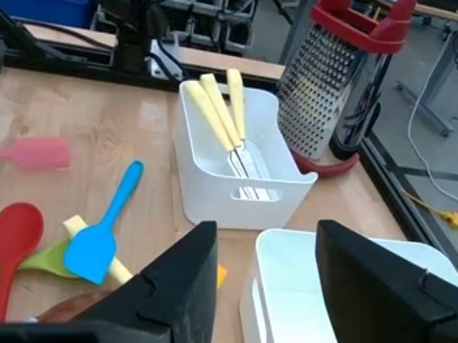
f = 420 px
Say how far the tool tip is from the white tray at pixel (285, 321).
A. 6.9 inches B. 12.4 inches
B. 12.4 inches

